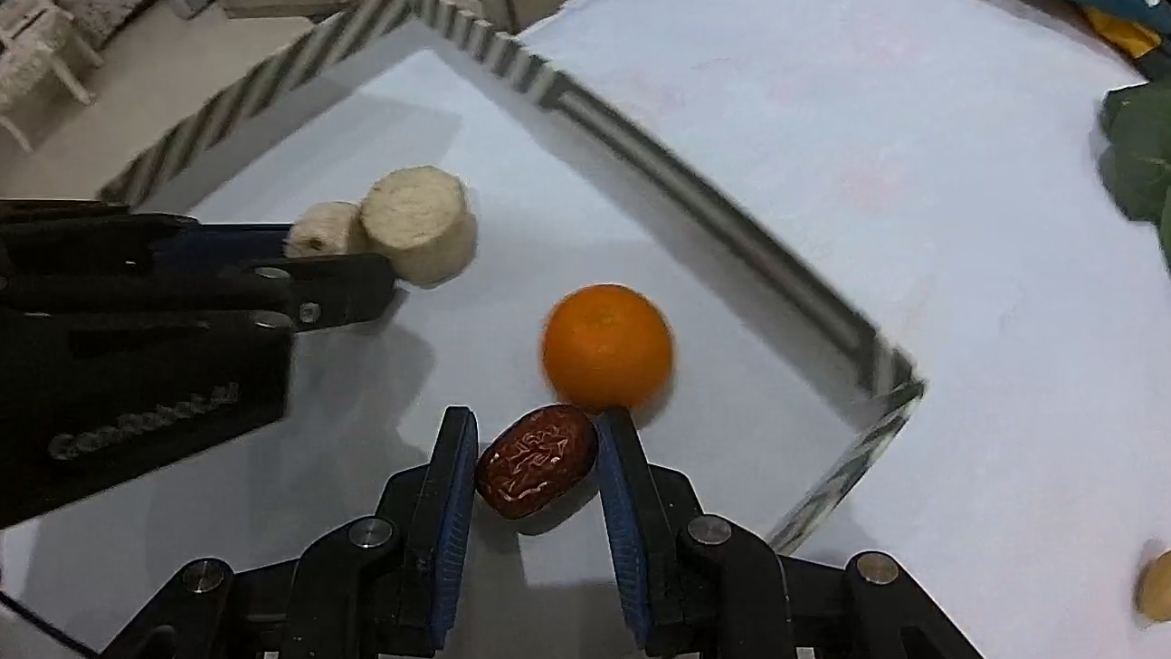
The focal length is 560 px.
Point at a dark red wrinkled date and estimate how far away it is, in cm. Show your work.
Pixel: (544, 453)
Opposite edges: (484, 499), (589, 420)
Apparent size = √((589 - 484)² + (499 - 420)²) = 131 px
Real size ≈ 2.9 cm
Distance = focal length · real size / apparent size = 560 · 2.9 / 131 = 12.4 cm
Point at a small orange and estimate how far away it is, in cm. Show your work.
Pixel: (604, 342)
Opposite edges: (541, 347), (672, 347)
Apparent size = 672 - 541 = 131 px
Real size ≈ 3.0 cm
Distance = focal length · real size / apparent size = 560 · 3.0 / 131 = 12.8 cm
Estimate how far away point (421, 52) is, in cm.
22.2
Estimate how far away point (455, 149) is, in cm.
19.1
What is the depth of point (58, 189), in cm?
162.2
